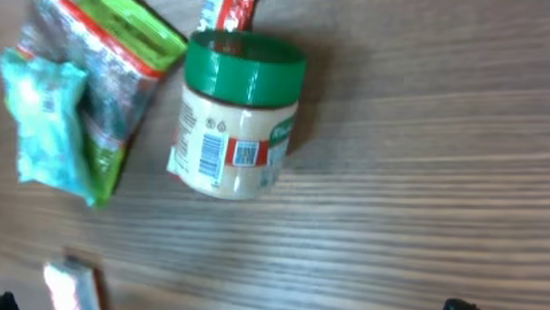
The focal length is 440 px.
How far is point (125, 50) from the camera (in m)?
0.30
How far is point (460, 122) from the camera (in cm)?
23.0
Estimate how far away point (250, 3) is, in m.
0.26
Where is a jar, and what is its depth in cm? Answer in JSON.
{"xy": [246, 67], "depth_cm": 21.2}
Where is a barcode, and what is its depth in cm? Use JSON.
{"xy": [248, 146], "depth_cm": 23.0}
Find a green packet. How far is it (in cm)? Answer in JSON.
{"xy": [90, 27], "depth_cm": 30.3}
